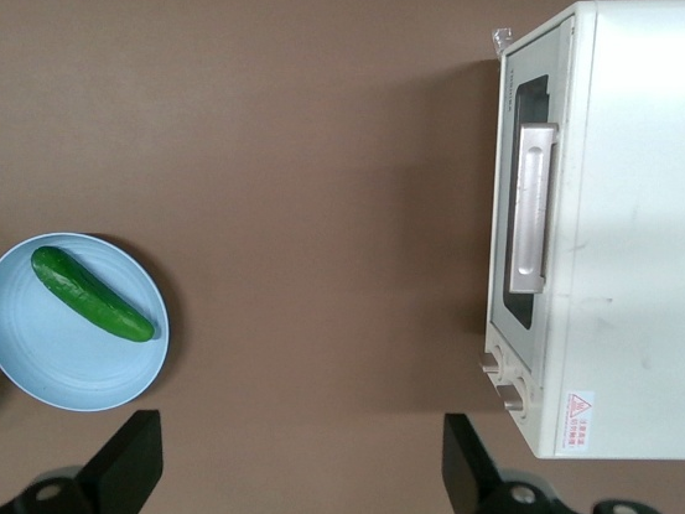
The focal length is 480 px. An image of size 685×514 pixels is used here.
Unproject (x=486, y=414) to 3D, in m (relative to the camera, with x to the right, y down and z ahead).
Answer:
(0.187, 0.205, 0.623)

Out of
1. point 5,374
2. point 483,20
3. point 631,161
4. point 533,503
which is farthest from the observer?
point 5,374

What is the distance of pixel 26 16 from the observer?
518 millimetres

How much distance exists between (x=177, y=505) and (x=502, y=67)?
2.263 ft

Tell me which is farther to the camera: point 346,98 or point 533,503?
point 346,98

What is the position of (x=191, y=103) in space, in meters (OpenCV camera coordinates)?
(-0.172, -0.175, 0.537)

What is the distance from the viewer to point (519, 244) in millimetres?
380

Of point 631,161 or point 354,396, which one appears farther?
point 354,396

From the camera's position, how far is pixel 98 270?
573mm

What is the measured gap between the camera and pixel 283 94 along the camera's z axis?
53.5 cm

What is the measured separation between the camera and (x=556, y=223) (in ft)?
1.18

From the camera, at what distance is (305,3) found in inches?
20.26

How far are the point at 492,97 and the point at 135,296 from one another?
483 mm

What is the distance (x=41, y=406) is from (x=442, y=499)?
0.55 m

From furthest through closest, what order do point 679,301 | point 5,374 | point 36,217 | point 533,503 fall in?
point 5,374, point 36,217, point 679,301, point 533,503

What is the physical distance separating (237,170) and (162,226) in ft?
0.37

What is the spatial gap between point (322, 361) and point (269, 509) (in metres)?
0.23

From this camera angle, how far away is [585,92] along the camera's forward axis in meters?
0.33

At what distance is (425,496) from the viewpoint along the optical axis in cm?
65.0

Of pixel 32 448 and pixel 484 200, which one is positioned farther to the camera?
pixel 32 448

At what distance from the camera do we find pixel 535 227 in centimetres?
37.4

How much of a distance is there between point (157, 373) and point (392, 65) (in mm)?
459

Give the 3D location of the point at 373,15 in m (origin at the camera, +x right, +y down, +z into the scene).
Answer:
(0.034, -0.265, 0.517)
